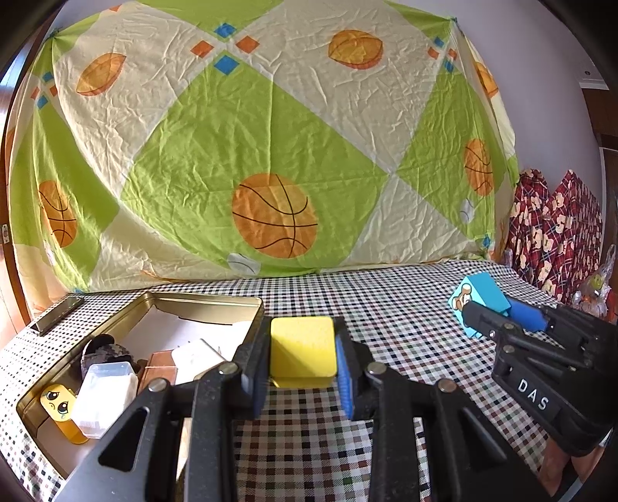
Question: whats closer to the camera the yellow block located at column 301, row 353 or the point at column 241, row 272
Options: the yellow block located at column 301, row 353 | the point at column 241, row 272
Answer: the yellow block located at column 301, row 353

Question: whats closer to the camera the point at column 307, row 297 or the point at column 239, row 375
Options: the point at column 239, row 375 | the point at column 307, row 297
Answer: the point at column 239, row 375

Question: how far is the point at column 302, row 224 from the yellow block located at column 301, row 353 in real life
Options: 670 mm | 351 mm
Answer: 351 mm

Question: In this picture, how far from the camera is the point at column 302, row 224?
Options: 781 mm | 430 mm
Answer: 430 mm

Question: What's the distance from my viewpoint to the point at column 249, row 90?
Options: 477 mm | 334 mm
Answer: 334 mm

